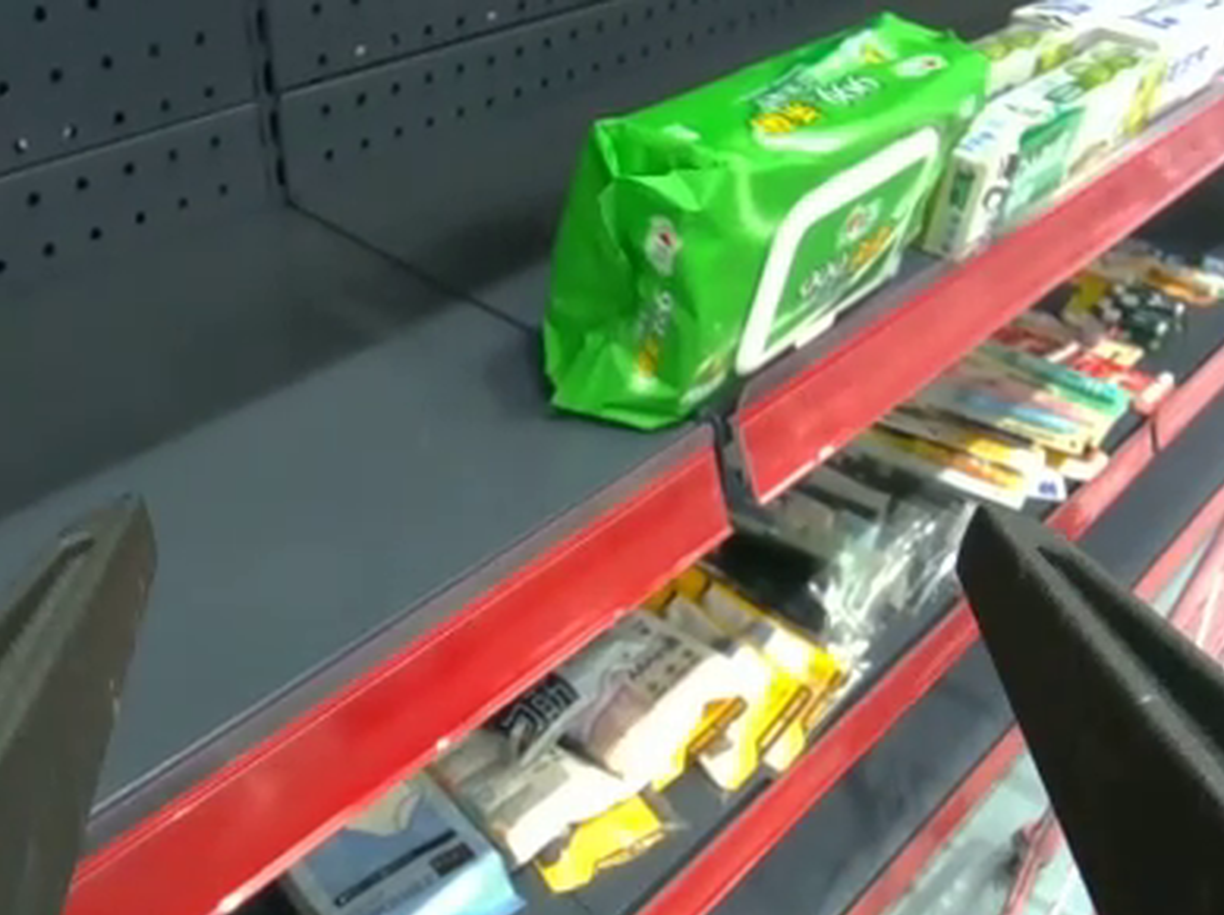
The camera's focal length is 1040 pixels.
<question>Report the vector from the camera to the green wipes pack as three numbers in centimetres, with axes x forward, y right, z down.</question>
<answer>33.9, 8.9, -13.1</answer>
